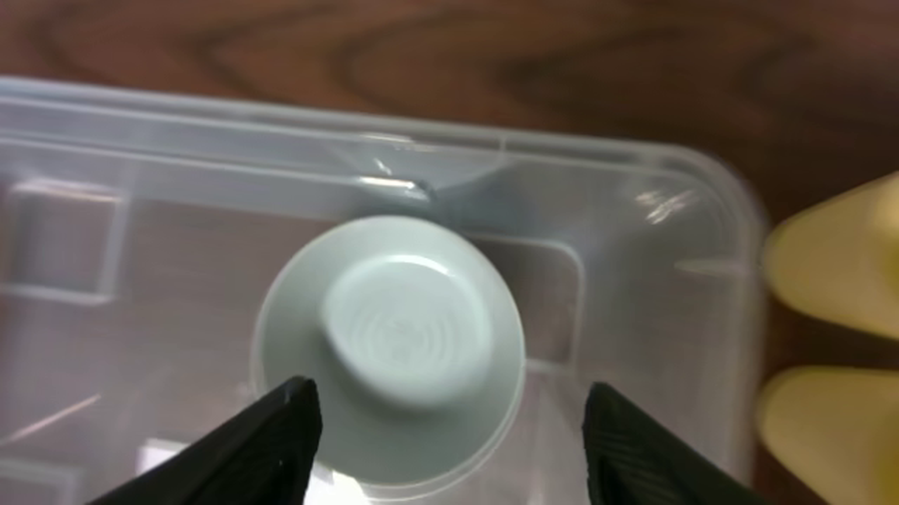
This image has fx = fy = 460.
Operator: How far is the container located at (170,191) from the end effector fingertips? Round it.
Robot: Roughly 25 centimeters
